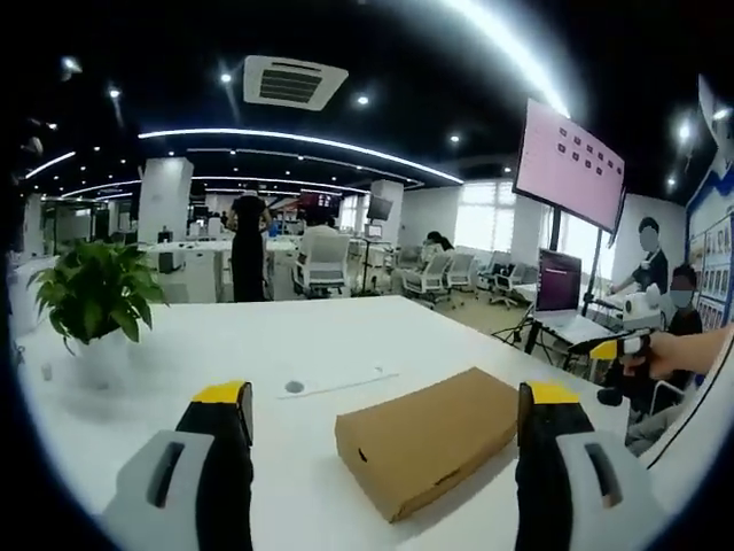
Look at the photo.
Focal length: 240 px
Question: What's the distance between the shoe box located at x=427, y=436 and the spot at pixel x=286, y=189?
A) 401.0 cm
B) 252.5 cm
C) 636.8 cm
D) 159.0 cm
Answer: C

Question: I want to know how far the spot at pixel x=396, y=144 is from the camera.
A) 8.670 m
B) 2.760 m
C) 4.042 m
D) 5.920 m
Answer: C

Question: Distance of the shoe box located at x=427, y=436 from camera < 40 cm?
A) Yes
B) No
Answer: A

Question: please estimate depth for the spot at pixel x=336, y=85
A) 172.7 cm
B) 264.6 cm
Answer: A

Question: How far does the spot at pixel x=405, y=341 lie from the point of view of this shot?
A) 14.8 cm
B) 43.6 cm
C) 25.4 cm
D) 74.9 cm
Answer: D

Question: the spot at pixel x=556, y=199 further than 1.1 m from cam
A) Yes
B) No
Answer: B

